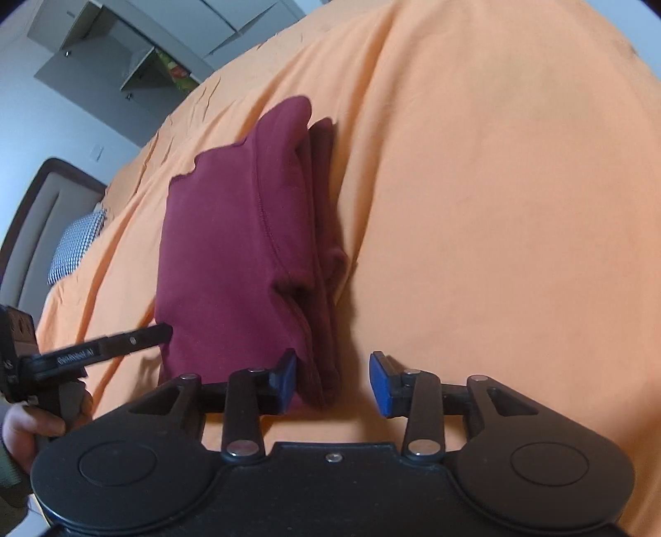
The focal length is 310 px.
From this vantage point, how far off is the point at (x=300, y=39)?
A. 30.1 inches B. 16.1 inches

A.

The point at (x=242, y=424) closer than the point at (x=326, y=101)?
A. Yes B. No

A.

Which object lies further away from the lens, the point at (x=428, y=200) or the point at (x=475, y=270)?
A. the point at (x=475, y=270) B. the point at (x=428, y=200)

B.

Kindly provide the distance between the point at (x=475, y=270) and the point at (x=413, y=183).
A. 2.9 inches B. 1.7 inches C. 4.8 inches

A.

